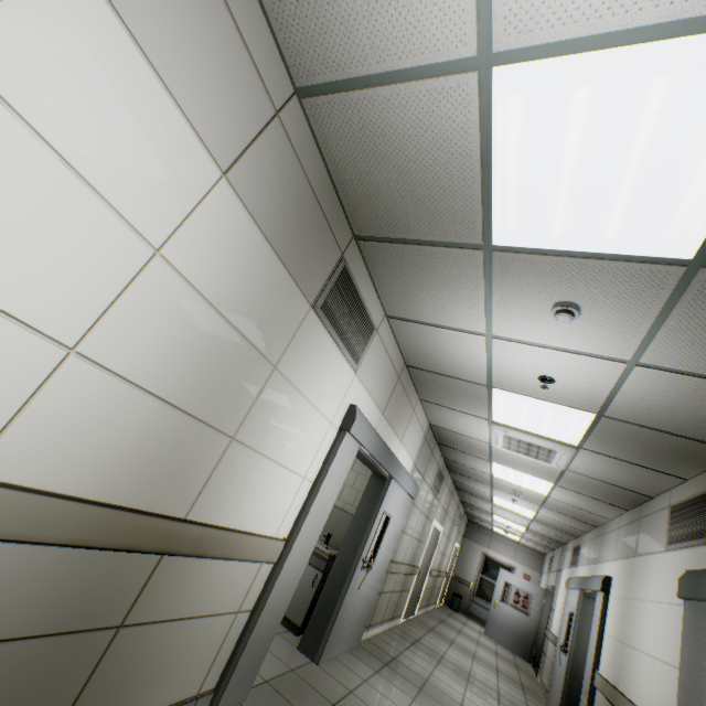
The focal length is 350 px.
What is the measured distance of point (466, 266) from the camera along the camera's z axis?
8.03 ft

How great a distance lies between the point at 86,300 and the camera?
1.30 meters

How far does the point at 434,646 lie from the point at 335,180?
8.51 meters

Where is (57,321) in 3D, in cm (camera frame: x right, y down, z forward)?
(-104, -11, 124)

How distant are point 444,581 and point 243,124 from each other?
14777 millimetres

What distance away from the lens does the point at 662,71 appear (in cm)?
124

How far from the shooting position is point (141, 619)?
1.82 meters

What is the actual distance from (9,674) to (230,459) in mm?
1128

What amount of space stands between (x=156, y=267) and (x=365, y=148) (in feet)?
4.30

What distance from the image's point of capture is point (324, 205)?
234 cm

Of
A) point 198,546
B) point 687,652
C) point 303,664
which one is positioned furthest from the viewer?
point 303,664

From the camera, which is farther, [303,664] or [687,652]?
[303,664]

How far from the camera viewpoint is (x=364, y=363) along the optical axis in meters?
3.37

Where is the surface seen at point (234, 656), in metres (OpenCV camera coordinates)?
(-0.85, 2.19, 2.54)

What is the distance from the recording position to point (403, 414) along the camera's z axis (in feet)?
15.3

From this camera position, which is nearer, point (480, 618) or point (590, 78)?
point (590, 78)

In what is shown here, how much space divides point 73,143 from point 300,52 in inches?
45.4

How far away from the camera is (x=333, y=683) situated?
3633 mm

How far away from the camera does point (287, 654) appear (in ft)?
12.3

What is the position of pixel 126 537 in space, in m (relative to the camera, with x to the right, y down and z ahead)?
(-1.02, 0.83, 1.59)

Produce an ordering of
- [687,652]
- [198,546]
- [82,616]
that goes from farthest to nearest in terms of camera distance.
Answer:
[687,652], [198,546], [82,616]

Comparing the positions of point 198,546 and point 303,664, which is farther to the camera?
point 303,664

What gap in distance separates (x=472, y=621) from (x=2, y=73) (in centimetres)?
1716
